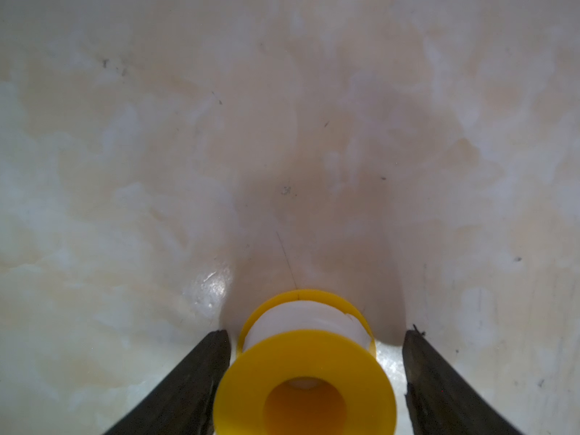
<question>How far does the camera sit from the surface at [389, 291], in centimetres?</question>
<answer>The camera is 9.2 centimetres from the surface at [389, 291].</answer>
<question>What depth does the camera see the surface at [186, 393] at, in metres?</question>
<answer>0.073 metres, roughly.</answer>
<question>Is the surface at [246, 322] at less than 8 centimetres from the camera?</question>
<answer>Nope</answer>
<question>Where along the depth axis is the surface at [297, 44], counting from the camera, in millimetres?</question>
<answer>Its depth is about 78 millimetres.</answer>
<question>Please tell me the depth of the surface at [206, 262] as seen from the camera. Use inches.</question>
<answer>3.7 inches from the camera.</answer>
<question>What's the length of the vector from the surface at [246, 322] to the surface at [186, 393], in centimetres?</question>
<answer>Around 2.9 centimetres.</answer>
